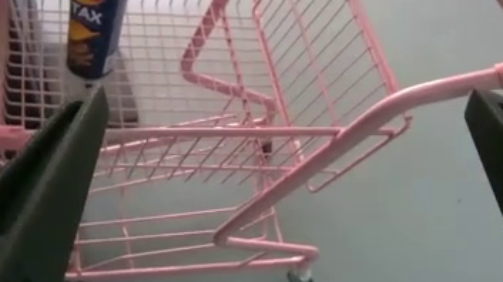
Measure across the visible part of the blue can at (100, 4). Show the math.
Physical size ≈ 6.6 cm
Edges: (69, 3), (125, 6)
Size in the image = √((125 − 69)² + (6 − 3)²) = 56 px
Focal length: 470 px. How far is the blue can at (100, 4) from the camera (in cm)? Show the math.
Distance = focal length × physical size ÷ size in the image = 470 × 6.6 ÷ 56 = 55.4 cm
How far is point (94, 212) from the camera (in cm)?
113.8
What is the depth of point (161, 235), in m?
1.120
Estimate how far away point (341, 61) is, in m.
1.628
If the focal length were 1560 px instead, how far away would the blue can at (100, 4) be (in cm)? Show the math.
Distance = focal length × physical size ÷ size in the image = 1560 × 6.6 ÷ 56 = 183.9 cm
